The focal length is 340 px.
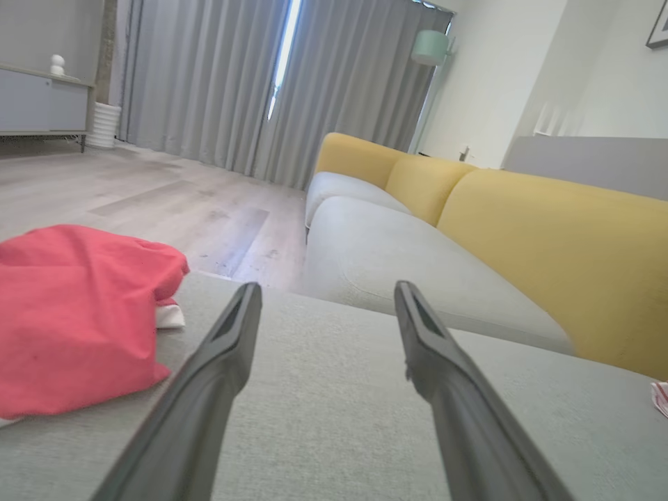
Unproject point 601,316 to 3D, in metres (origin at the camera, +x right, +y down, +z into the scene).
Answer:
(0.588, 0.145, 0.738)

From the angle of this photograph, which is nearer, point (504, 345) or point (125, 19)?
point (504, 345)

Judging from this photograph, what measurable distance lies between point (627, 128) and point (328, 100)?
2581 mm

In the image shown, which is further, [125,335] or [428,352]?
[125,335]

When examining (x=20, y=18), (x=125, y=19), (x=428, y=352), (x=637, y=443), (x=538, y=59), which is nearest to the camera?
(x=428, y=352)

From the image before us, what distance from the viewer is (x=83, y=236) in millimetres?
259

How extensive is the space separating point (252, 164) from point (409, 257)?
3.083m

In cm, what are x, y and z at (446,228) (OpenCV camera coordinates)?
(52.5, -10.1, 161.3)

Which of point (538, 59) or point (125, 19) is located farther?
point (125, 19)

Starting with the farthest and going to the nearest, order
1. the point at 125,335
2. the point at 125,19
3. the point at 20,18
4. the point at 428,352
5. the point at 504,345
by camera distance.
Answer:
the point at 125,19 > the point at 20,18 > the point at 504,345 > the point at 125,335 > the point at 428,352

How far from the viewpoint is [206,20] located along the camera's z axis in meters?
3.173

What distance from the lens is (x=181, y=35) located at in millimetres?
3192

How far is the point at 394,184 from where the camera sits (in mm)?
2620

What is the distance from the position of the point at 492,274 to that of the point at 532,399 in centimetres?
67.9

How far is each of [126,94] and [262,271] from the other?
9.907 feet

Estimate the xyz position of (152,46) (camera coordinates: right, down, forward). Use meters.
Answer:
(-1.722, -1.936, 3.188)

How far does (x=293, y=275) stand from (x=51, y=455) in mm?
1294

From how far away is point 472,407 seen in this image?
6.4 centimetres

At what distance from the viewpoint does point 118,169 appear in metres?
2.290

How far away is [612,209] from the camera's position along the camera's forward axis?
82.0 cm

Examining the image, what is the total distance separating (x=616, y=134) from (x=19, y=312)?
202.8 centimetres

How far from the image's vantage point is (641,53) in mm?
1477

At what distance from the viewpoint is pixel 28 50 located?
2.099m
